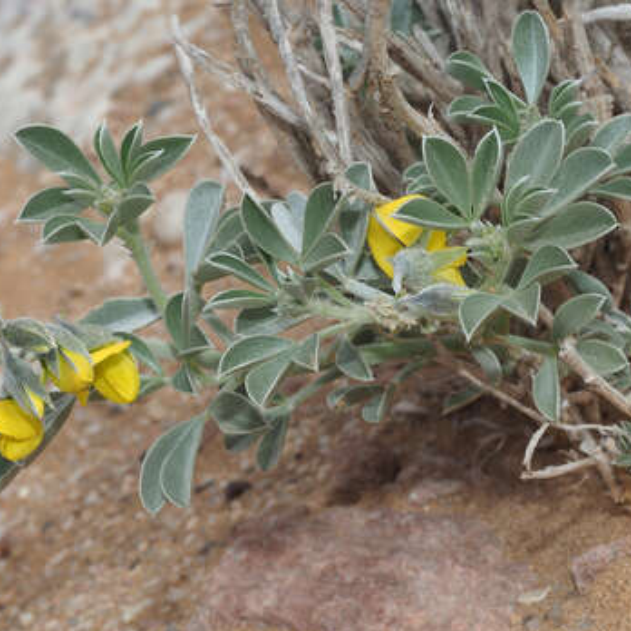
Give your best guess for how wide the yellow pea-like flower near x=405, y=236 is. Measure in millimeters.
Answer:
approx. 19 mm
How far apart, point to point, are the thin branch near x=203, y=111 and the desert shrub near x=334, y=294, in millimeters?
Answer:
approx. 62 mm
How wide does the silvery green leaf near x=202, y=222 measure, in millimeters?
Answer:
approx. 8 mm
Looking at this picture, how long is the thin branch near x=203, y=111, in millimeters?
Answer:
approx. 47 mm
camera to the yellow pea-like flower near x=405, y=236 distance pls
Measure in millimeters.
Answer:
approx. 317 mm
